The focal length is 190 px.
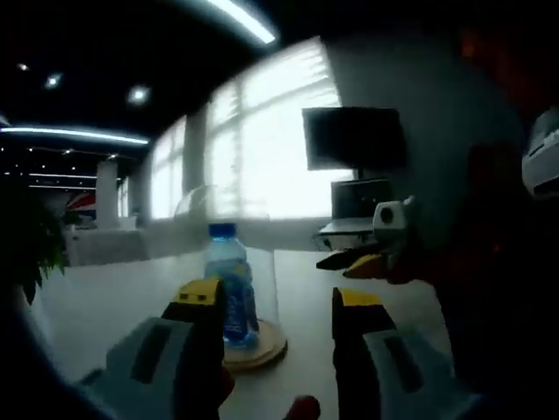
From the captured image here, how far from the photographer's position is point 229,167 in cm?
208.3

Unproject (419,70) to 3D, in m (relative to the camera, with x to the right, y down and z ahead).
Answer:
(1.101, -1.091, 0.845)

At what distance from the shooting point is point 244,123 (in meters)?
1.961

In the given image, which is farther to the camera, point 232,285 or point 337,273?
point 337,273

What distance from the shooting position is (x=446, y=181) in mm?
840

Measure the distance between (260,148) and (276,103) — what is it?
0.511m

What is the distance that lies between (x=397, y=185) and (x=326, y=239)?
602 mm

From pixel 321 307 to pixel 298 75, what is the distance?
1966 millimetres

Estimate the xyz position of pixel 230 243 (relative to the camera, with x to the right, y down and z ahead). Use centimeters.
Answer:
(-6.7, 4.6, 25.1)

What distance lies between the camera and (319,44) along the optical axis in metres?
1.381

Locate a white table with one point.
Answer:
[104,303]

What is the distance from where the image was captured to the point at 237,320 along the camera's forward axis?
23.7cm

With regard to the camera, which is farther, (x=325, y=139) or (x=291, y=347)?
(x=325, y=139)

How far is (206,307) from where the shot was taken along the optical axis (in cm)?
7.8

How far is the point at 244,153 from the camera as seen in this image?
76.96 inches

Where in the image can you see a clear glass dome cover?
(263,279)

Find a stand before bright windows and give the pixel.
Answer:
[254,138]

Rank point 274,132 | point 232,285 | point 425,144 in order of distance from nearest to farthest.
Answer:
1. point 232,285
2. point 425,144
3. point 274,132

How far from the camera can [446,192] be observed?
856mm

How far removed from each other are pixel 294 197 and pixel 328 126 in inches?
30.72
